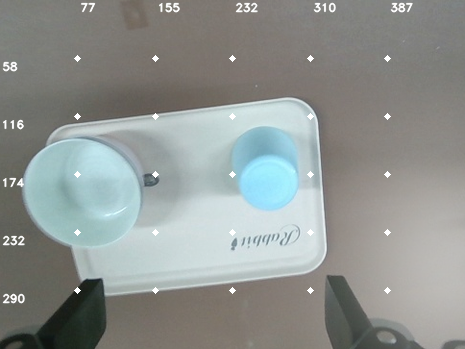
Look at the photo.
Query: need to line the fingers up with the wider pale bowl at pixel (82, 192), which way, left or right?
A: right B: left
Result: B
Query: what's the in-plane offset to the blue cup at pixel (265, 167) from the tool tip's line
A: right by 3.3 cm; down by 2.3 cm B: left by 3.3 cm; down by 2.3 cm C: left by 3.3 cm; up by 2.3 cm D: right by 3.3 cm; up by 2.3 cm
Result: D
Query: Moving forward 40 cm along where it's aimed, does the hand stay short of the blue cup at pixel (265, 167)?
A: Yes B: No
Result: B
